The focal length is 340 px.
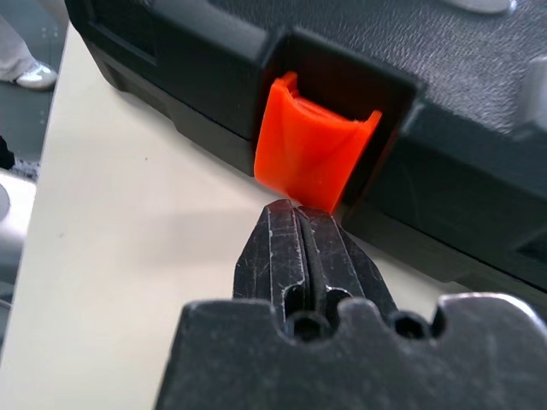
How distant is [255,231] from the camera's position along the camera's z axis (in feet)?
0.263

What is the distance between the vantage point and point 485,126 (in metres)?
0.071

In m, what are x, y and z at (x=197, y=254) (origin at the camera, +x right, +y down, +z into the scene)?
(-0.027, 0.020, 0.128)

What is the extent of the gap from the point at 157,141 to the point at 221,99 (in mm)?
63

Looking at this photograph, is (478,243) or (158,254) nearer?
(478,243)

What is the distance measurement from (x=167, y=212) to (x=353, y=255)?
0.288 ft

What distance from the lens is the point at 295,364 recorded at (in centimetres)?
4.6

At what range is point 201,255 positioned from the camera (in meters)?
0.128

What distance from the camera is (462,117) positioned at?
72 millimetres

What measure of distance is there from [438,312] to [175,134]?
0.131 m

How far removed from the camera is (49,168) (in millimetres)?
146

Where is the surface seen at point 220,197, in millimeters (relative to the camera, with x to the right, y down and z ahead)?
(-20, -2, 139)

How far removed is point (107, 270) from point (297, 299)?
0.300 ft

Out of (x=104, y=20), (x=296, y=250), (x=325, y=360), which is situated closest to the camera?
(x=325, y=360)

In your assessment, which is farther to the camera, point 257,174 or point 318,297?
point 257,174

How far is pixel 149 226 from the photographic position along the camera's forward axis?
0.437ft

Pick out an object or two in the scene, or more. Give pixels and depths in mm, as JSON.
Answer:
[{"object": "orange latch", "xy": [315, 154], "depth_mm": 82}]

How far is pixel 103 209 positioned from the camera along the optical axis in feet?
0.449
